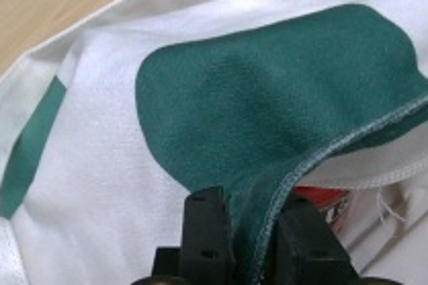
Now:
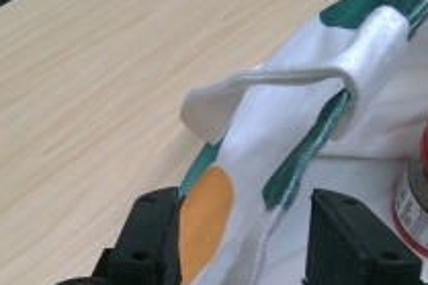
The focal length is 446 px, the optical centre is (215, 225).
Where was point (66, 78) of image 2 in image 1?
out of view
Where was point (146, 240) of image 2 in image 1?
on the gripper
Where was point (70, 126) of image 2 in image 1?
out of view
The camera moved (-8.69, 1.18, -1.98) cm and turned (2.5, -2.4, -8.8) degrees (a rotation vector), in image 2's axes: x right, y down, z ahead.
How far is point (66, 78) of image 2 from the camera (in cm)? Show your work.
In image 1: out of view, so can't triangulate
Depth ≈ 34.9 cm
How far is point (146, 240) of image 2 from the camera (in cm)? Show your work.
In image 1: it moves with the camera, so can't triangulate
Depth ≈ 8.6 cm
